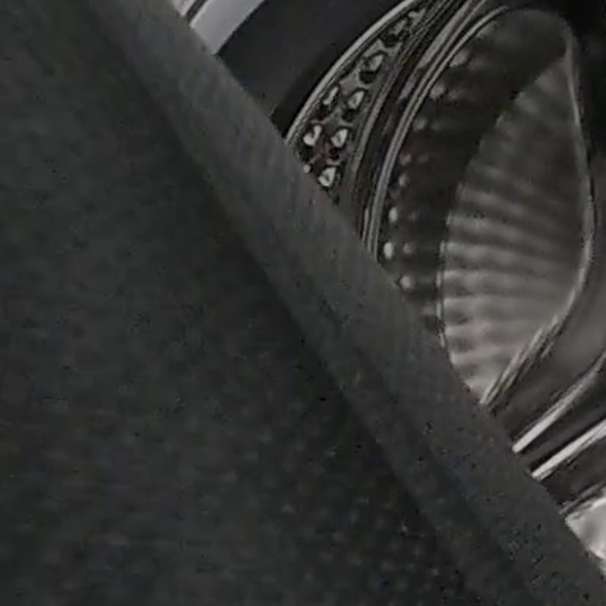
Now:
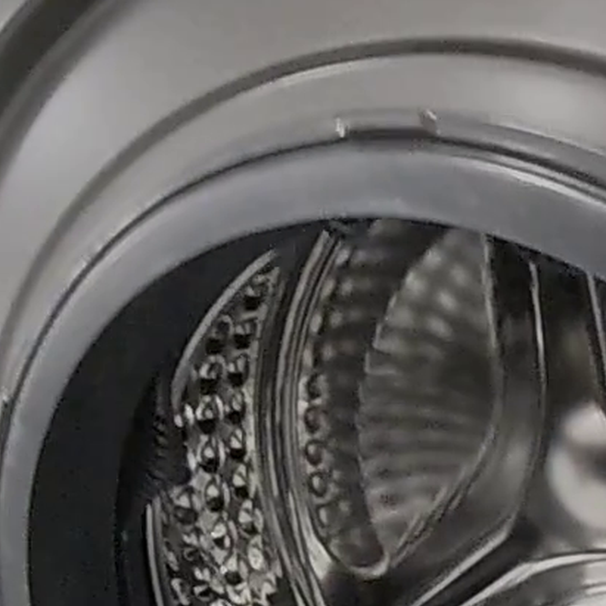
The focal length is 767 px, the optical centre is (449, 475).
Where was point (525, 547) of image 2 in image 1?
out of view
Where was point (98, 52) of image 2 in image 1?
out of view
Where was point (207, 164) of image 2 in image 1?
out of view
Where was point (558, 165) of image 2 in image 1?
out of view
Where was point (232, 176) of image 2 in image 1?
out of view
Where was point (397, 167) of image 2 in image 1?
out of view
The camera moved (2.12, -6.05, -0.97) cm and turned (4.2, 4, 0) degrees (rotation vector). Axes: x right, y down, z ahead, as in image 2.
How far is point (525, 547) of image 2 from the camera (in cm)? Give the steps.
Same point in image 1: out of view, so can't triangulate
Depth by eye ≈ 48.9 cm
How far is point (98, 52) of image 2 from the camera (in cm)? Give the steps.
Same point in image 1: out of view, so can't triangulate
Depth by eye ≈ 18.5 cm
